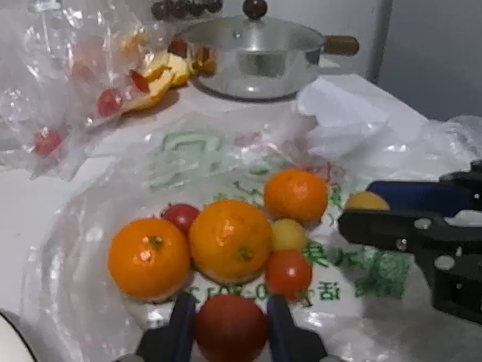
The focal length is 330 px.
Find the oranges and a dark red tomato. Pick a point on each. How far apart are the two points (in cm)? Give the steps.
Oranges: at (231, 239), depth ≈ 15.9 cm
Dark red tomato: at (231, 331), depth ≈ 10.6 cm
Difference in the image plane ≈ 2.9 cm
Depth difference = 15.9 − 10.6 = 5.3 cm
Distance = √(difference in the image plane² + depth difference²) = √(2.9² + 5.3²) = 6.0 cm
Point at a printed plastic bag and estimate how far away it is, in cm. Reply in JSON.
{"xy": [189, 155], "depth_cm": 19.9}
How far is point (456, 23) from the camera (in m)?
0.343
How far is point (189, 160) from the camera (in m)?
0.199
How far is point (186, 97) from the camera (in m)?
0.350
